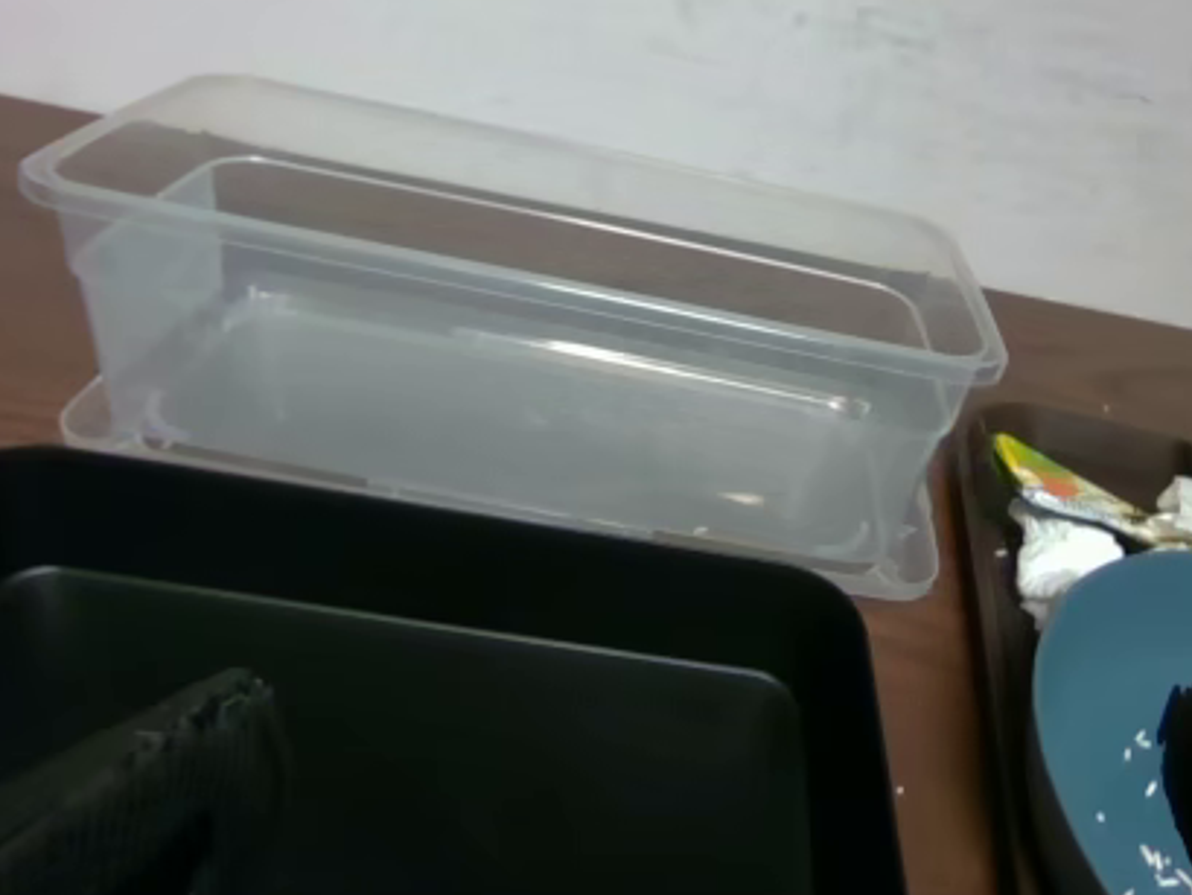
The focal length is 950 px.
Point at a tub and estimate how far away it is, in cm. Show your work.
Position in the image: (517, 336)
Opposite edges: (66, 242), (956, 413)
Size in the image = √((956 - 66)² + (413 - 242)²) = 906 px
Physical size ≈ 29.3 cm
Depth = focal length · physical size / size in the image = 950 · 29.3 / 906 = 30.7 cm
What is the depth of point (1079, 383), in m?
0.538
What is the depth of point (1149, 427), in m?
0.509
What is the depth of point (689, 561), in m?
0.295
